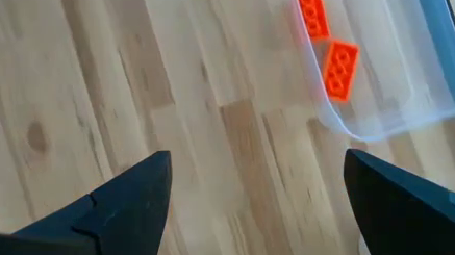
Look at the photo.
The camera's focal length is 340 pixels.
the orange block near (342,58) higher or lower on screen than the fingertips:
higher
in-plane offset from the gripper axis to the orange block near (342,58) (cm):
right by 12.0; down by 3.2
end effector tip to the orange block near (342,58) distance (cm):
31.6
